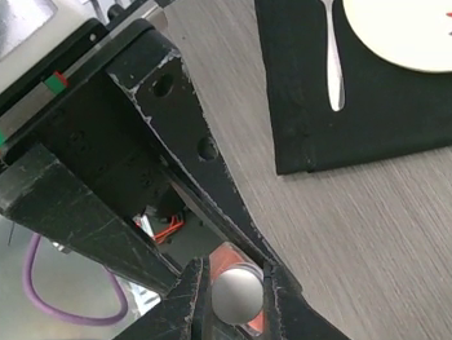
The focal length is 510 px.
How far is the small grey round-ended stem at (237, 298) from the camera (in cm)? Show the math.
Actual span ≈ 1.8 cm
Endpoints: (237, 265), (237, 325)
Span in pixels = 325 - 265 = 60 px
Distance = focal length * actual span / span in pixels = 510 * 1.8 / 60 = 15.3 cm
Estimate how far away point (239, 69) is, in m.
0.568
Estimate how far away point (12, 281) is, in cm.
59.2
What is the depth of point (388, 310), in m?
0.457
